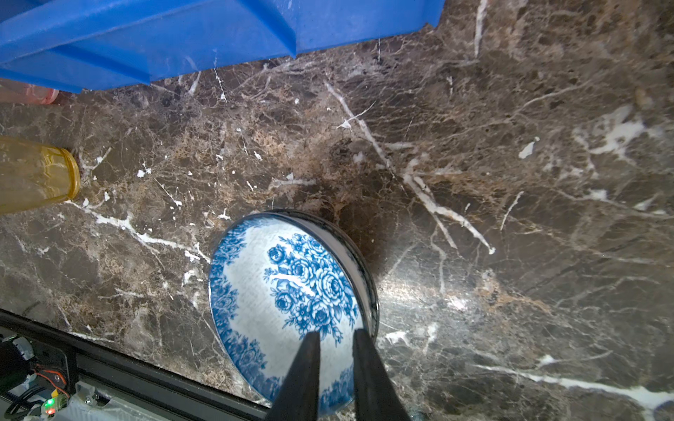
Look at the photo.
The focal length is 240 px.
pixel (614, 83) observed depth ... 5.5 inches
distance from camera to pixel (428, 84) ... 6.6 inches
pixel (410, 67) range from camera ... 6.6 inches
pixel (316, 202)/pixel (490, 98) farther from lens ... Pixel (316, 202)
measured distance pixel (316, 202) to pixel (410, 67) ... 4.7 inches
